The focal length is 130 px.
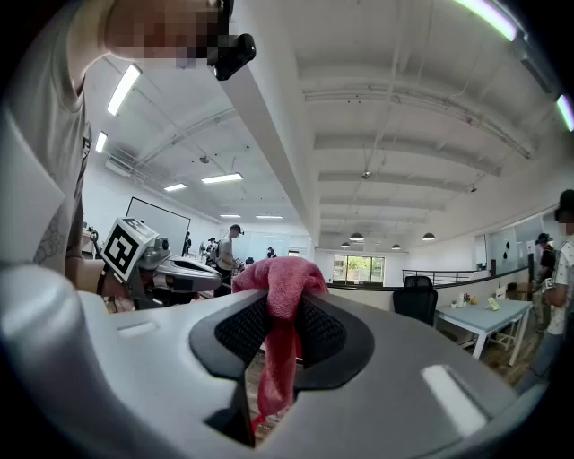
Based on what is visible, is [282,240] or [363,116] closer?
[363,116]

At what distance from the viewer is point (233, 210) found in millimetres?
6349

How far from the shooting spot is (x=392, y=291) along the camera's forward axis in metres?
1.125

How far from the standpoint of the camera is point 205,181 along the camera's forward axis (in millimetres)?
3066

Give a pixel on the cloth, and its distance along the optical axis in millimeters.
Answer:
(280, 295), 89 millimeters

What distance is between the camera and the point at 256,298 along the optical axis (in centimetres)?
8.4

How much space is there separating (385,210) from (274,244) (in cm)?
492.9

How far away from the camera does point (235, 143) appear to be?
110.51 inches

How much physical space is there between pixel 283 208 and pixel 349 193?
2.885 metres

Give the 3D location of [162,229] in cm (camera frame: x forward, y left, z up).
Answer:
(192.9, 219.8, -9.8)

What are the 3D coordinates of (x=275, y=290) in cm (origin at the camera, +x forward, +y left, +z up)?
(9.1, 0.7, -4.8)

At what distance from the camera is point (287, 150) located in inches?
46.49

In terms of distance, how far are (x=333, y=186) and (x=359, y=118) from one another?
2449mm

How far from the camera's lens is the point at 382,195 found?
13.592ft

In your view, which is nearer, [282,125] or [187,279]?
[187,279]

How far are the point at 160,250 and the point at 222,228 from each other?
7.041 m

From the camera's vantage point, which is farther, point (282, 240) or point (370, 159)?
point (282, 240)

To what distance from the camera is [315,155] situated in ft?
9.989
